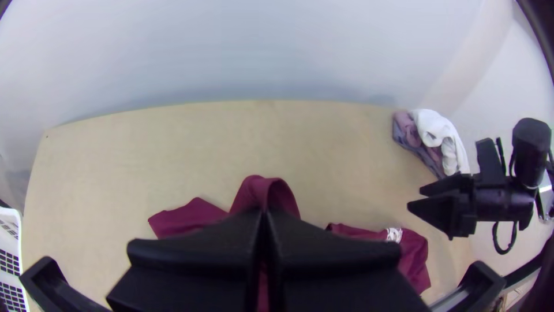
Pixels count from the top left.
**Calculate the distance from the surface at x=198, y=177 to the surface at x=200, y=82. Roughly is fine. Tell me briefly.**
Around 22 centimetres.

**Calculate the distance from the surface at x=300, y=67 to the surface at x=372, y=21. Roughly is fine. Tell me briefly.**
Around 24 centimetres.

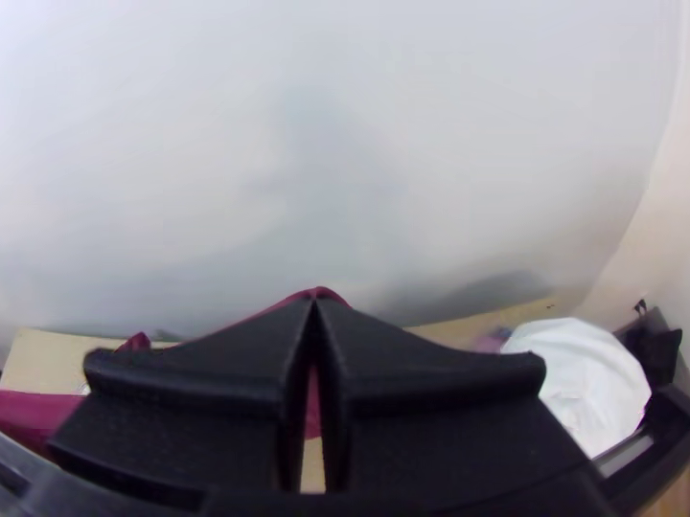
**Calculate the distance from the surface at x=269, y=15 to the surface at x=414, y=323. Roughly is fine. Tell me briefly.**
Around 55 centimetres.

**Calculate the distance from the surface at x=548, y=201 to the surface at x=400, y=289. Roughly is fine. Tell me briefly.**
Around 29 centimetres.

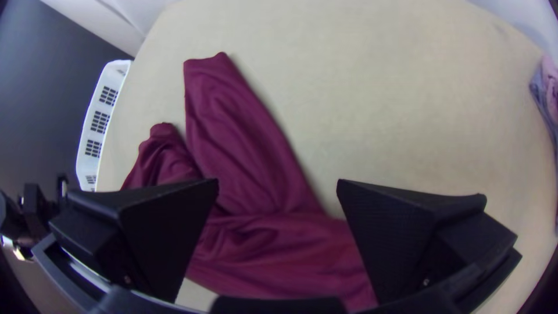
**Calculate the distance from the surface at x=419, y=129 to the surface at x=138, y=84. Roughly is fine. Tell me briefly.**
Around 59 centimetres.

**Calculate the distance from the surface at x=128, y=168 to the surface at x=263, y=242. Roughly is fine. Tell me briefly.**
Around 36 centimetres.

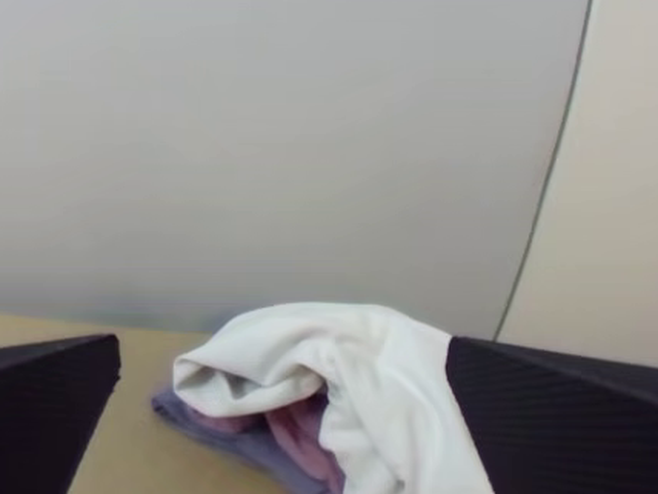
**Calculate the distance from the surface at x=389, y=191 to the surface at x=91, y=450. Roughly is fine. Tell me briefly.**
Around 46 centimetres.

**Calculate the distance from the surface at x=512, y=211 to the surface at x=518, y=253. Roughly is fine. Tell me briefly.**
Around 8 centimetres.

